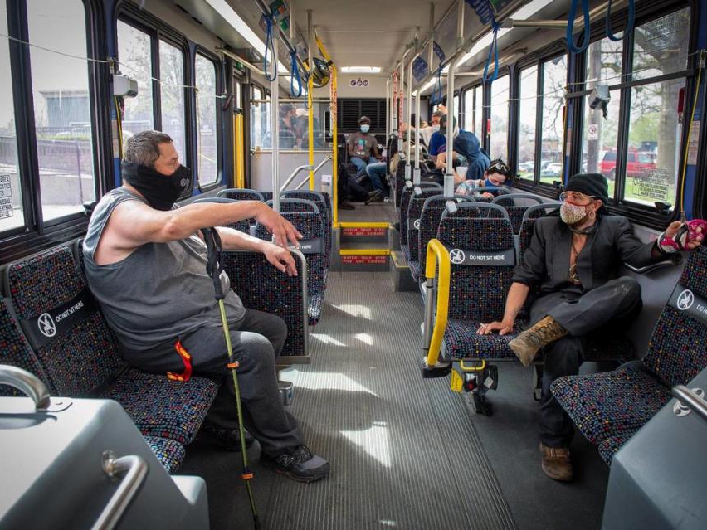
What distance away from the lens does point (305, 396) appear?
12.0 feet

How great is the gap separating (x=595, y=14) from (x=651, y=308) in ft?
6.07

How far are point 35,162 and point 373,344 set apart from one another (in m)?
2.63

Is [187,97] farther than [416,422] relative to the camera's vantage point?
Yes

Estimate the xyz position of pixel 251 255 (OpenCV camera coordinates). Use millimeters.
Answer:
(-556, -50, 3233)

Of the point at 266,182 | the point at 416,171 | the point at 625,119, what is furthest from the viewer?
the point at 266,182

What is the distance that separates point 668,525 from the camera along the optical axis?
1.26 metres

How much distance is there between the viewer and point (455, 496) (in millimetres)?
2641

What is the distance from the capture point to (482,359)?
3.12 m

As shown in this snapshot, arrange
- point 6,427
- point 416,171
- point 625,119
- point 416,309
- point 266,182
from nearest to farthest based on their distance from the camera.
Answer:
point 6,427 → point 625,119 → point 416,309 → point 416,171 → point 266,182

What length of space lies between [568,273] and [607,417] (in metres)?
1.24

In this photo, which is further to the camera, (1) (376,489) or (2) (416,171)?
(2) (416,171)

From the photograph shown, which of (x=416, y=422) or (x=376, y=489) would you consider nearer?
(x=376, y=489)

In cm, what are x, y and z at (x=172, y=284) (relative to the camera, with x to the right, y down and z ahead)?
(-80, 8, 262)

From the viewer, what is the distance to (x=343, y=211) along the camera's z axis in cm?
920

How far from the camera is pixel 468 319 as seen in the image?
3618mm

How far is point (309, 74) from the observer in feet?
21.8

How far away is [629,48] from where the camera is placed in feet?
15.3

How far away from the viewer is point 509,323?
10.9ft

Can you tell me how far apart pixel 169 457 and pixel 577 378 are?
175 centimetres

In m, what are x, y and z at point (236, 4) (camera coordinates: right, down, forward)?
(-1.12, -2.48, 5.68)

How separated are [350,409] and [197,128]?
14.4 feet

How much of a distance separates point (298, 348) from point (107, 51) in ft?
8.21
